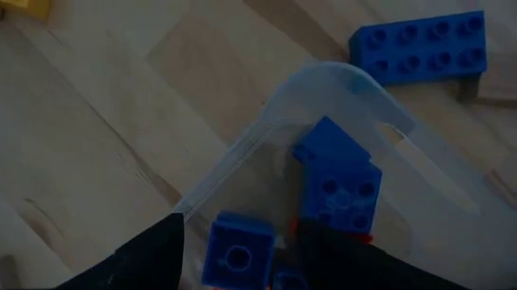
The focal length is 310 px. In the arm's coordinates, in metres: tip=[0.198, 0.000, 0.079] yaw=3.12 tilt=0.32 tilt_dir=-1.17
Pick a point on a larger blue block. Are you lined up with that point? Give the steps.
Larger blue block: at (428, 48)
Where the gripper would land: (250, 192)
Gap right in the picture ≈ 0.096 m
Gap up in the picture ≈ 0.083 m
Picture right, in the arm's axes = (cos(yaw), sin(yaw)) = (cos(3.12), sin(3.12)) = (-1.000, 0.022)
Picture up, in the arm's axes = (-sin(yaw), cos(yaw)) = (-0.022, -1.000)
Move = gap right × picture right + gap up × picture up = 0.096 × (-1.000, 0.022) + 0.083 × (-0.022, -1.000) = (-0.098, -0.081) m
New position = tip + move = (0.198, 0.000) + (-0.098, -0.081) = (0.100, -0.081) m
Length of the move = √((-0.098)² + (-0.081)²) = 0.127 m
Lined up (within 0.02 m)? 0.127 ≥ 0.02, so no
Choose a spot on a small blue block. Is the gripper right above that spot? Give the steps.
Small blue block: at (243, 236)
Where the gripper would land: (250, 192)
Gap right in the picture ≈ -0.002 m
Gap up in the picture ≈ -0.016 m
Picture right, in the arm's axes = (cos(yaw), sin(yaw)) = (cos(3.12), sin(3.12)) = (-1.000, 0.022)
Picture up, in the arm's axes = (-sin(yaw), cos(yaw)) = (-0.022, -1.000)
Move = gap right × picture right + gap up × picture up = -0.002 × (-1.000, 0.022) + (-0.016) × (-0.022, -1.000) = (0.002, 0.016) m
New position = tip + move = (0.198, 0.000) + (0.002, 0.016) = (0.200, 0.016) m
Length of the move = √(0.002² + 0.016²) = 0.016 m
Lined up (within 0.02 m)? 0.016 < 0.02, so yes
